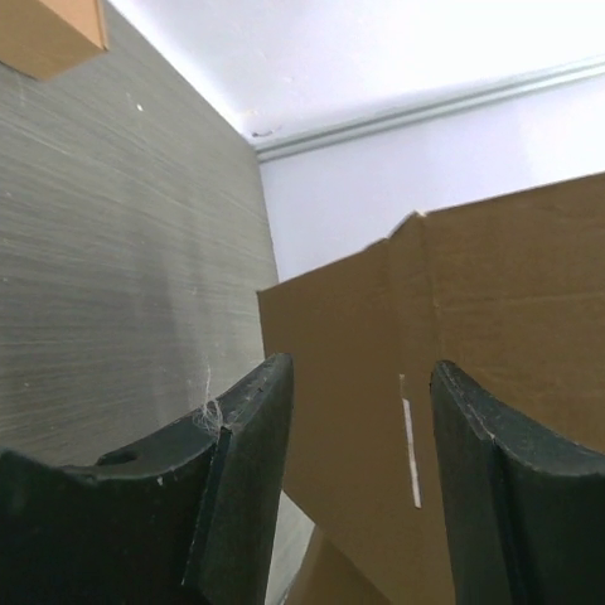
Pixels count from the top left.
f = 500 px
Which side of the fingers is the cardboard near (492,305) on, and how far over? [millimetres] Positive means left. -48
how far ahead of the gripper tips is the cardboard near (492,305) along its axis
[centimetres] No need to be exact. 3
